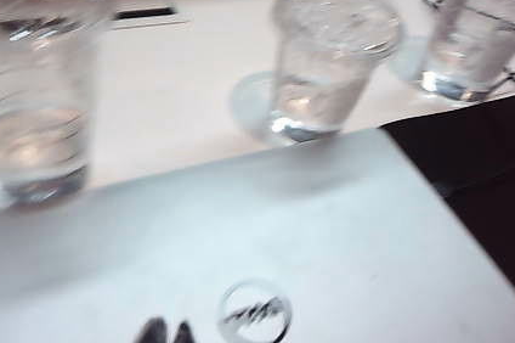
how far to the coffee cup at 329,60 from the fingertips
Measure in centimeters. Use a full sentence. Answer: The distance separating the coffee cup at 329,60 from the fingertips is 29.9 cm.
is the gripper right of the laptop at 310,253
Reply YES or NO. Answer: NO.
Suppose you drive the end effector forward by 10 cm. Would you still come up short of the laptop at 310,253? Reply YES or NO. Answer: YES.
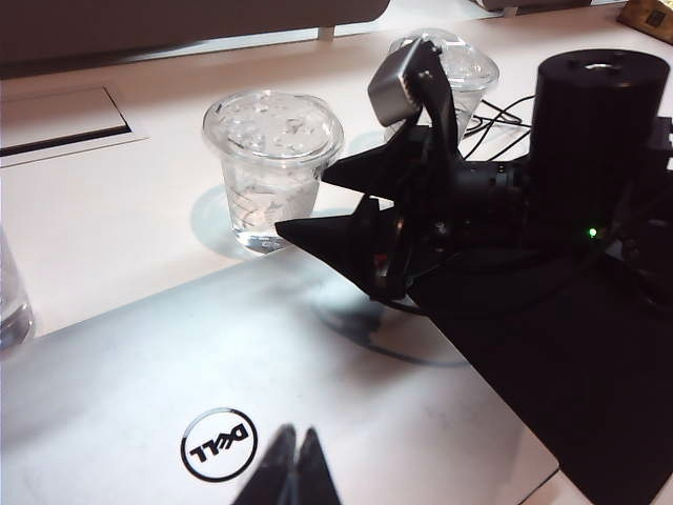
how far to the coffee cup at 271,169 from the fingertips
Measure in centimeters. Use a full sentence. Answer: The distance separating the coffee cup at 271,169 from the fingertips is 23.5 cm.
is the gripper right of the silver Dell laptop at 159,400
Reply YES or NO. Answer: YES.
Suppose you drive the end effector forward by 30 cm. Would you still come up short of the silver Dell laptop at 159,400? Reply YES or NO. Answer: NO.
